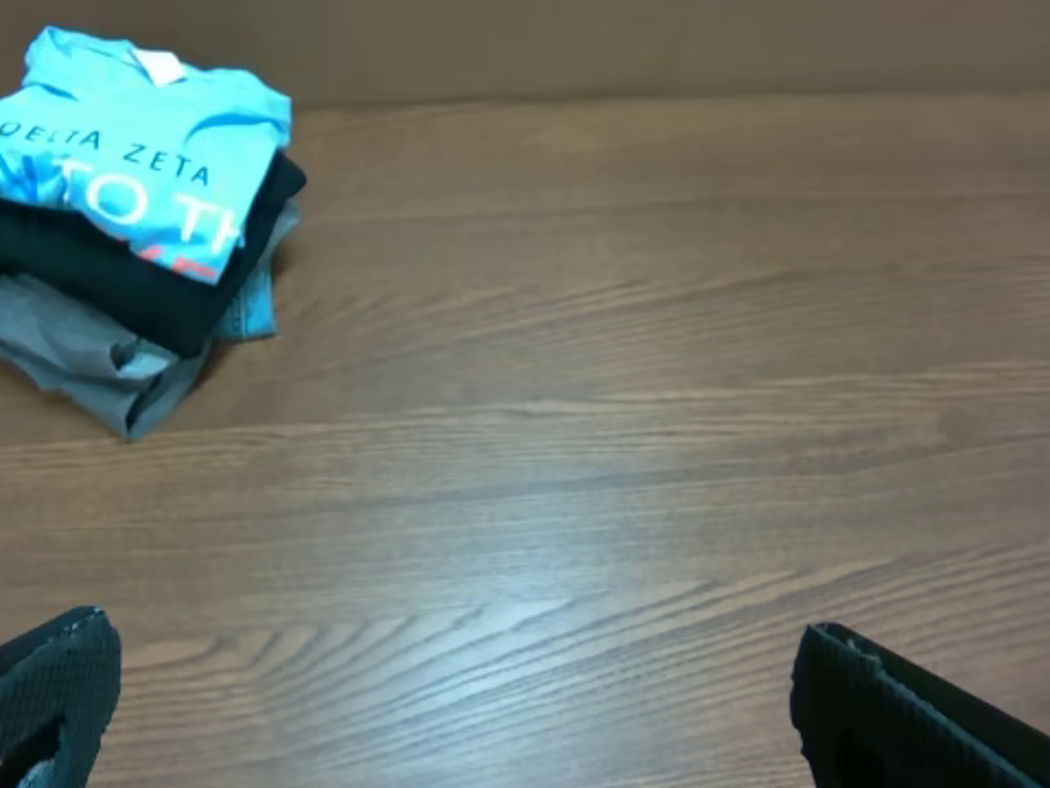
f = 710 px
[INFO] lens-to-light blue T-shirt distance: 0.479 m
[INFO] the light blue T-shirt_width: 0.186 m
